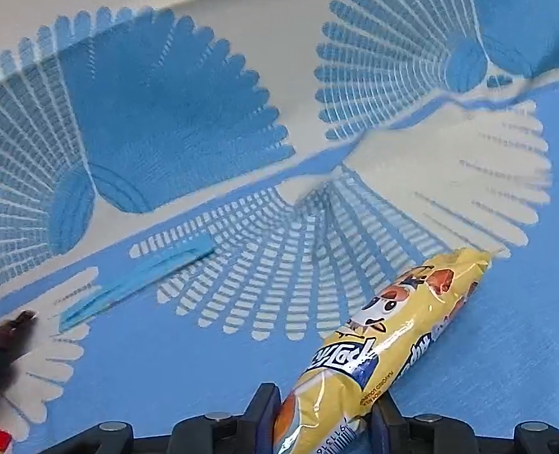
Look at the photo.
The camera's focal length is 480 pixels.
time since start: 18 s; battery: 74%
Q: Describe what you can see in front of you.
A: A long, shiny yellow packet is between the dark jaws of my gripper, above a blue and white cloth with a fan-like pattern. A flat light-blue strip lies on the cloth to the left, and parts of a dark object and something red show at the left edge.
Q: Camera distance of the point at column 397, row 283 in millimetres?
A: 149
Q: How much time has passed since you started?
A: 18 seconds have passed since I started.
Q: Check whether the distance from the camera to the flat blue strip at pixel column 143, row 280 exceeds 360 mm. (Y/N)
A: N
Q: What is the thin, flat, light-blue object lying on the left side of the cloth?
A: It looks like a flat strip, but I can't tell exactly what it is for.
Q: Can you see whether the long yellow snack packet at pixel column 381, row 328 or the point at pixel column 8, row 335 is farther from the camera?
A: point at pixel column 8, row 335
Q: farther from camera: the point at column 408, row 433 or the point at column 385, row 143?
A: point at column 385, row 143
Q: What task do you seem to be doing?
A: Gripping a snack packet
